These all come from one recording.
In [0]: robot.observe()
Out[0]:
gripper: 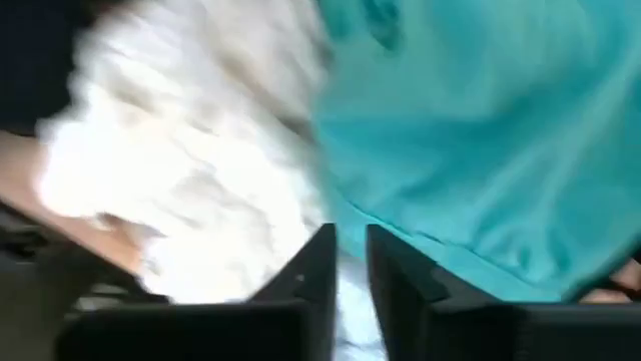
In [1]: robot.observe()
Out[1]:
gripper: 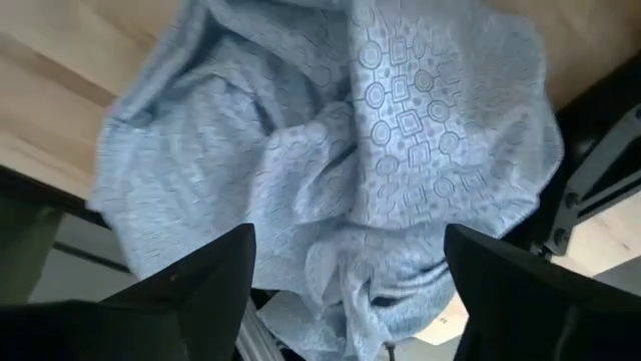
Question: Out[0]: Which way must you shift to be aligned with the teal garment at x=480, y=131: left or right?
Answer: Right for the teal garment at x=480, y=131.

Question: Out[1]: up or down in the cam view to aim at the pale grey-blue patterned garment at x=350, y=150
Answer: Up from the camera's view.

